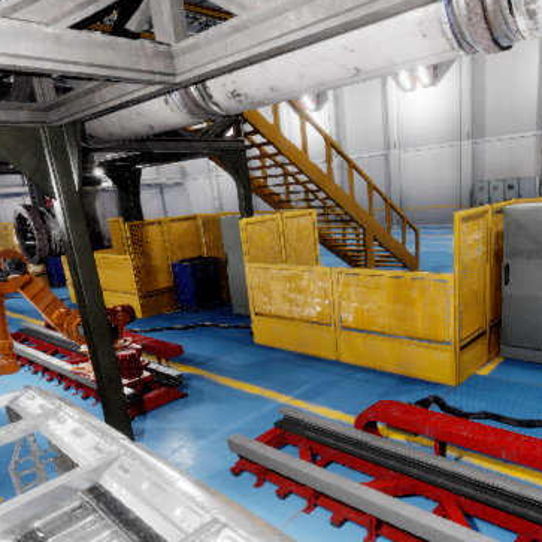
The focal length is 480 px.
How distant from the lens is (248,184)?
8.93 m

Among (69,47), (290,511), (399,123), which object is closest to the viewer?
(69,47)

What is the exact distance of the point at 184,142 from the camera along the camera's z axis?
806cm

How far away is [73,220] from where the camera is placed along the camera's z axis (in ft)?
15.3

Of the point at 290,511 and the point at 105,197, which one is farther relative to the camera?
the point at 105,197

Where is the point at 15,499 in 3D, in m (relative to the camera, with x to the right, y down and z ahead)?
(-0.80, 0.73, 1.54)

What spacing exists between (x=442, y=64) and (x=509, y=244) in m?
20.4

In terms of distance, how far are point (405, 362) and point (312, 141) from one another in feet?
83.9

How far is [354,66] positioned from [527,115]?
22.4m

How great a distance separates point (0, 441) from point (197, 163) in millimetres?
38387

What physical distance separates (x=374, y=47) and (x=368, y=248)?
385 inches

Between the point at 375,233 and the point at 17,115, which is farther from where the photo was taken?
the point at 375,233

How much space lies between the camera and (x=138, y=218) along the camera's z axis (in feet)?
38.7

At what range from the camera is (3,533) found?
2471 mm

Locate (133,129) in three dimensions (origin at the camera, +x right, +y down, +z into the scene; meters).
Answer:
(-1.08, -1.11, 4.17)

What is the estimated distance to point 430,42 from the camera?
2215 mm

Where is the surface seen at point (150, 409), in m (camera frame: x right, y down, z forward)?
(-1.57, 1.87, 6.36)

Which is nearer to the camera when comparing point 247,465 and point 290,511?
point 290,511

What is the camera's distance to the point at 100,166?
37.2 feet

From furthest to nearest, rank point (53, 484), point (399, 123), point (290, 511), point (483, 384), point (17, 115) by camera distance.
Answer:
1. point (399, 123)
2. point (483, 384)
3. point (17, 115)
4. point (290, 511)
5. point (53, 484)

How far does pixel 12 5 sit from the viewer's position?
8.52 feet

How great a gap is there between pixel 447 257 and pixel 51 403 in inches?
594

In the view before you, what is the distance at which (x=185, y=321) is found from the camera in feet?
36.1
